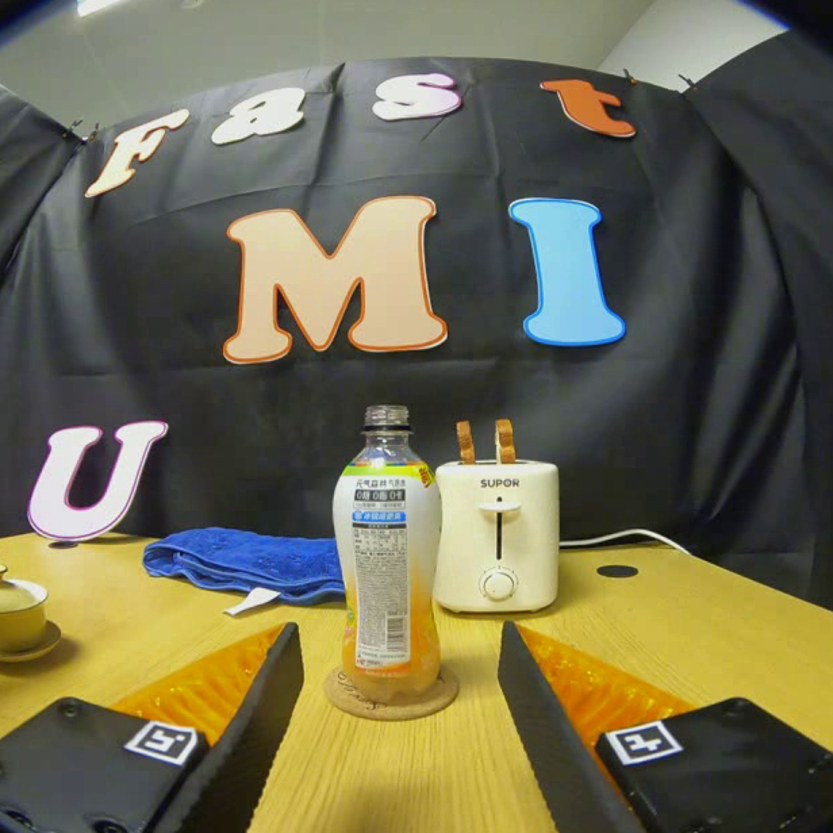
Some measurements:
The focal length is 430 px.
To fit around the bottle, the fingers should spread 5.5 centimeters.
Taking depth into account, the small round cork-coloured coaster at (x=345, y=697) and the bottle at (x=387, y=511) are 16.6 centimeters apart.
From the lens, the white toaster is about 38.6 centimeters away.
